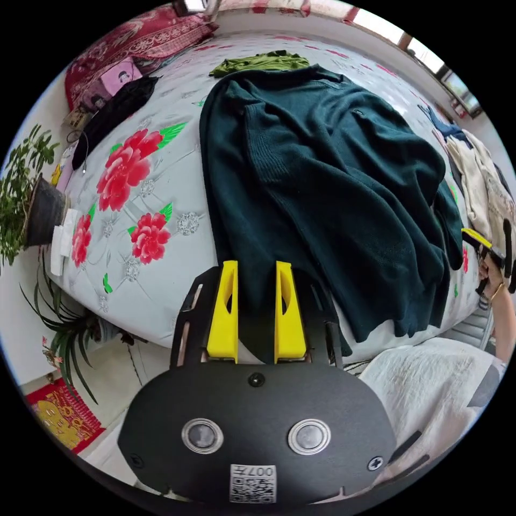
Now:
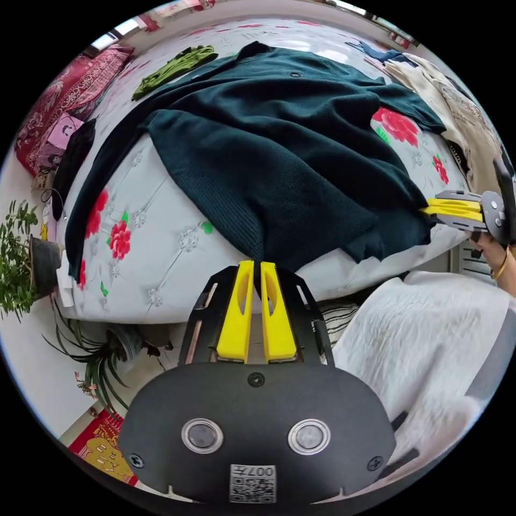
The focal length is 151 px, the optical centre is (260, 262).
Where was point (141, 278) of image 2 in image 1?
[169, 299]
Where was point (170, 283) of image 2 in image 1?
hidden
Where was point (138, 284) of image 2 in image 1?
[162, 303]
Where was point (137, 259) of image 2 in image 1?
[170, 274]
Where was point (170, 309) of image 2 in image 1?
hidden
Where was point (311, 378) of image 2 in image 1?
on the gripper
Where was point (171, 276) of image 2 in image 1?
hidden
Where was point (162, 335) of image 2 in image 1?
hidden
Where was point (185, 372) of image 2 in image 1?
on the gripper
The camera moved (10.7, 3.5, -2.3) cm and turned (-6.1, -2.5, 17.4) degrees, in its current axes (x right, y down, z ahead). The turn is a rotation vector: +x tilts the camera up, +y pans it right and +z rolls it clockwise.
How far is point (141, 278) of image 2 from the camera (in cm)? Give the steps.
In image 1: (169, 299)
Lens distortion: too large to triangulate
Depth by eye: about 20.9 cm
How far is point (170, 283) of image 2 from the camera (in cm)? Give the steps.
In image 1: hidden, so can't triangulate
Depth by eye: about 20.5 cm
